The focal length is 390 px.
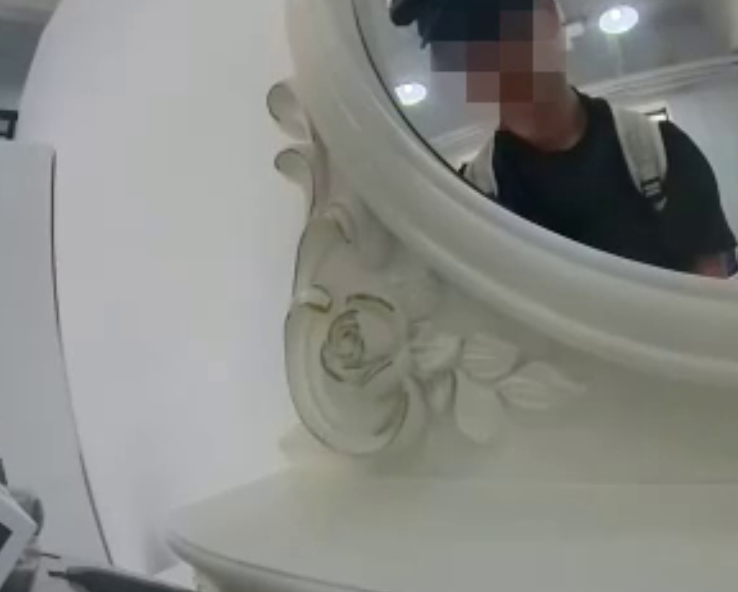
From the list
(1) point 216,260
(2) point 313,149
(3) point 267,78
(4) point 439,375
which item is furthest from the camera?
(1) point 216,260

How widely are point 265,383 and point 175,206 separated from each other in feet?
0.979

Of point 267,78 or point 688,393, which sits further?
point 267,78

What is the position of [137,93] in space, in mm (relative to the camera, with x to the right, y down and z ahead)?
(-414, -390, 660)

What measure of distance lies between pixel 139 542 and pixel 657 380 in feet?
3.488

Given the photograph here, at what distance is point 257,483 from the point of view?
28.6 centimetres

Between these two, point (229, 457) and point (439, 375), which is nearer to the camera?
point (439, 375)

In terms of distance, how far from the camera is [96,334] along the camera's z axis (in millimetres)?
814

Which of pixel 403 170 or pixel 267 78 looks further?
pixel 267 78

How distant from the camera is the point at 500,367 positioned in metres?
0.208

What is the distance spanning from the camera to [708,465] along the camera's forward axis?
134 millimetres

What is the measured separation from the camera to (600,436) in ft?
0.556

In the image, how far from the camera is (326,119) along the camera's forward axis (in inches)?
11.15

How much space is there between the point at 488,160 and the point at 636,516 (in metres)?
0.203

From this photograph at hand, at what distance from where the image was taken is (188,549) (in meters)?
0.160

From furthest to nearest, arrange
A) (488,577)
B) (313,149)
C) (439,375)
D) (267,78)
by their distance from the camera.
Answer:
1. (267,78)
2. (313,149)
3. (439,375)
4. (488,577)

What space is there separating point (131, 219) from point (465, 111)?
62.1 centimetres

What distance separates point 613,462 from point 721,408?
0.197 feet

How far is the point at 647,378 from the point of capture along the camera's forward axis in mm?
158

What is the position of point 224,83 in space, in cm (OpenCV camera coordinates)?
(-16.9, -25.9, 45.0)

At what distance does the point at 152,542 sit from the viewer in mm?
677

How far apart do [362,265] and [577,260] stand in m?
0.139

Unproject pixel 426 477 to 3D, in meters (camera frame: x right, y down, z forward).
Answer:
(0.038, 0.117, 0.230)
